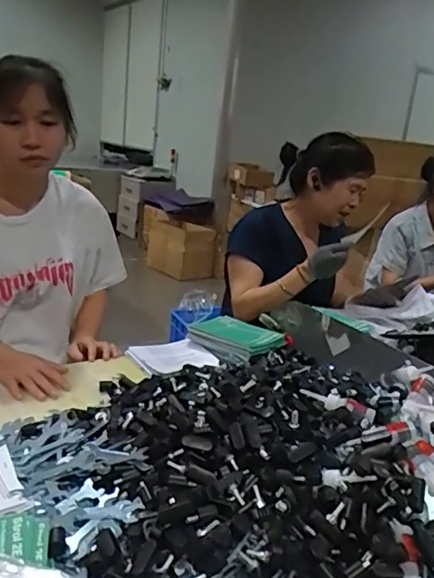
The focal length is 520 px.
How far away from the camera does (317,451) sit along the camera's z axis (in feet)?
2.086

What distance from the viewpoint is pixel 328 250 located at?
4.178 ft

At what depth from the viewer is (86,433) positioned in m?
0.747

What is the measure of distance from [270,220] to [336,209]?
180mm

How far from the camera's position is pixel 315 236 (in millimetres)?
1443

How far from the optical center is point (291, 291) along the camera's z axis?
1329mm

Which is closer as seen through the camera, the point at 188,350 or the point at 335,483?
the point at 335,483

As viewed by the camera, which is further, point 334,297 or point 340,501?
point 334,297

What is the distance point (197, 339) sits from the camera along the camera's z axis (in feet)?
3.813

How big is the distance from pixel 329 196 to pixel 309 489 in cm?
94.0

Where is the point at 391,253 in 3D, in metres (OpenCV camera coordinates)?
(0.643, -0.131, 1.921)

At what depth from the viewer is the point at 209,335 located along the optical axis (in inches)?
45.79

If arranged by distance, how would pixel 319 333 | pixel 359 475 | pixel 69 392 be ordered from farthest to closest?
pixel 319 333 > pixel 69 392 > pixel 359 475

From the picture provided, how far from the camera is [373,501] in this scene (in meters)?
0.599

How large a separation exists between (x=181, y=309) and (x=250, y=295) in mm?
1096

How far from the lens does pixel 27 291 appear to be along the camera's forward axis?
1.127 metres

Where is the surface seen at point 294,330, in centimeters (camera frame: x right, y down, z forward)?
(17.0, 9.1, 114.4)

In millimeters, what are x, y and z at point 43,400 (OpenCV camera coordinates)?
(-298, 192, 905)

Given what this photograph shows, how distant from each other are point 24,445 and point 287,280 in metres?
0.787

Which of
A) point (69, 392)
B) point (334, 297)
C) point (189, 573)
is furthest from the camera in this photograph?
point (334, 297)

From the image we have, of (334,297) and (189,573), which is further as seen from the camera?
(334,297)

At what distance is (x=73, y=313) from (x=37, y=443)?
556mm

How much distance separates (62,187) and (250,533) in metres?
0.887
